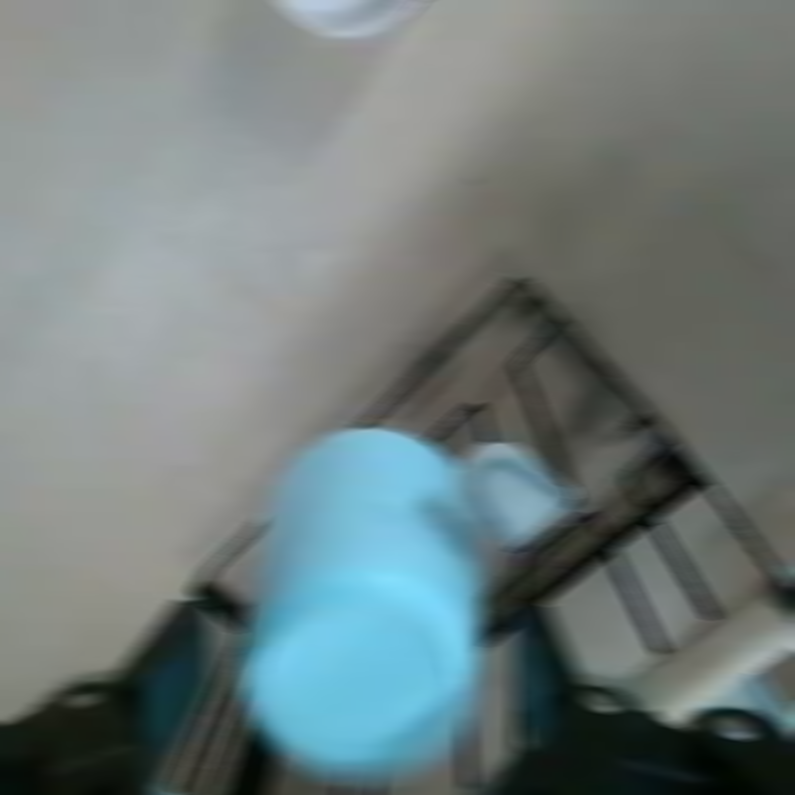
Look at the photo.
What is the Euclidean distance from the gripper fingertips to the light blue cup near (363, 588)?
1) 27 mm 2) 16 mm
2)
